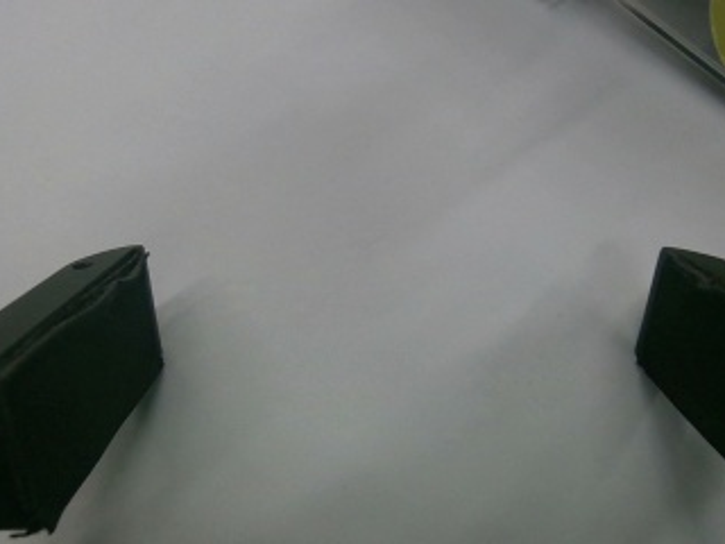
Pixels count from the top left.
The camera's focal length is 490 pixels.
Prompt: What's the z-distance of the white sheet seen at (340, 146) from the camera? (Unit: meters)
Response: 0.116 m

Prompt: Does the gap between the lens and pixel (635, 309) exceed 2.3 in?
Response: Yes

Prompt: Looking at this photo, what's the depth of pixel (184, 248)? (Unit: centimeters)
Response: 10.6 cm

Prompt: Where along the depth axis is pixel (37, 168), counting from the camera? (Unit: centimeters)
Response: 11.4 cm

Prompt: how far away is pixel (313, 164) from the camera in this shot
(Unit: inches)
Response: 4.5 in

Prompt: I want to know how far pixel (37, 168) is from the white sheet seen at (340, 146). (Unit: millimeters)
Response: 71 mm

